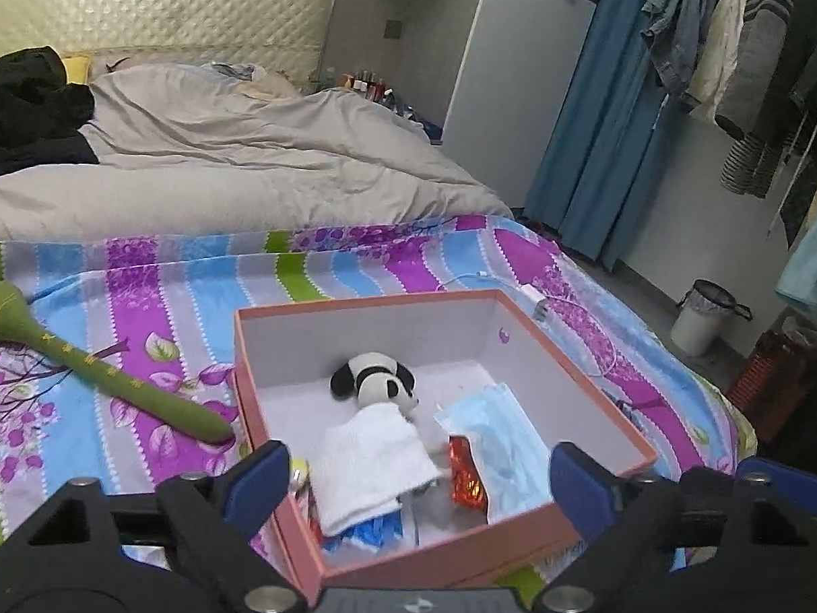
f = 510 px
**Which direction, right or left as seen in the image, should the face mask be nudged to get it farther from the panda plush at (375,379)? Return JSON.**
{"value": "right"}

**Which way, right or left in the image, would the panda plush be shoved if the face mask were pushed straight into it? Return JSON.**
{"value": "left"}

